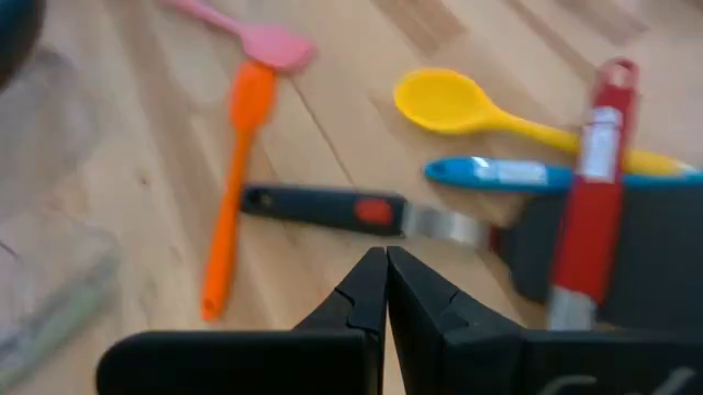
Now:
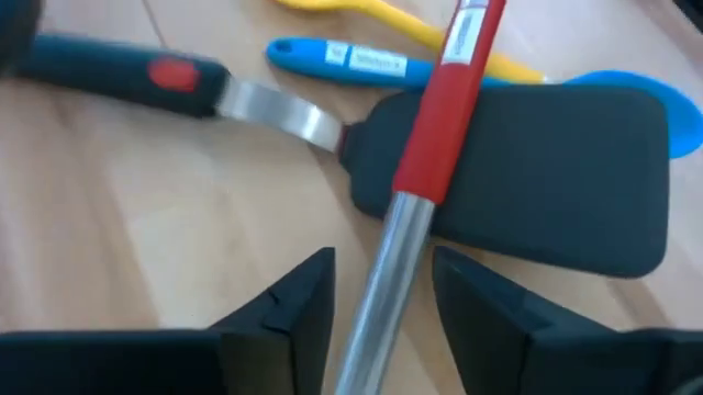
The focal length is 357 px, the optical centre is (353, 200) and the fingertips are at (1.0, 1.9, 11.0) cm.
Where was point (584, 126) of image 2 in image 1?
out of view
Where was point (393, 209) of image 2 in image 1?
[556, 300]
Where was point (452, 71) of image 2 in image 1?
[595, 189]
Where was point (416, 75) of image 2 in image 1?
[556, 179]
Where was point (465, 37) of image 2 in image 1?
[602, 156]
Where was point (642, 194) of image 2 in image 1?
out of view
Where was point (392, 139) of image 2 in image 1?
[544, 240]
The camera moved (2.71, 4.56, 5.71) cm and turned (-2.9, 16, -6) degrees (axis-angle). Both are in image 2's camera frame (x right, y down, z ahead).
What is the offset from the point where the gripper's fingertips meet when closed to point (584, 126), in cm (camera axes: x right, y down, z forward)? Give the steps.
In image 1: out of view, so can't triangulate
Depth ≈ 13.5 cm
Right of the camera = (x − centre x) × depth ÷ focal length = (584 − 353) × 13.5 ÷ 357 = 8.7 cm
Down from the camera = (y − centre y) × depth ÷ focal length = (126 − 200) × 13.5 ÷ 357 = -2.8 cm
From the fingertips = (right, down, depth) − fingertips = (8.7, -2.8, 13.5) − (1.0, 1.9, 11.0) = (7.7, -4.7, 2.5) cm
Would closing now pinch that exact spot? no
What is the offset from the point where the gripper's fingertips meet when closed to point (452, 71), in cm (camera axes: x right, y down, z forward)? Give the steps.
In image 1: (595, 189)
Lens distortion: small
With the camera's turn undone = (595, 189) rotated by (2.9, -16, 6) degrees = (471, 191)
Shift in y = 191 − 71 = 120 px
Pixels from centre = 191 − 200 = -9 px
Depth = (focal length × move down − pixels from centre × move ahead) ÷ shift = (357 × 4.56 − (-9) × 5.71) ÷ 120 = (1627.92 − (-51.39)) ÷ 120 = 1679.31 ÷ 120 = 14.0 cm
Right of the camera = (x − centre x) × depth ÷ focal length = (452 − 353) × 14.0 ÷ 357 = 3.9 cm
Down from the camera = (y − centre y) × depth ÷ focal length = (71 − 200) × 14.0 ÷ 357 = -5.1 cm
From the fingertips = (right, down, depth) − fingertips = (3.9, -5.1, 14.0) − (1.0, 1.9, 11.0) = (2.9, -7.0, 3.0) cm
Would closing now pinch that exact spot? no
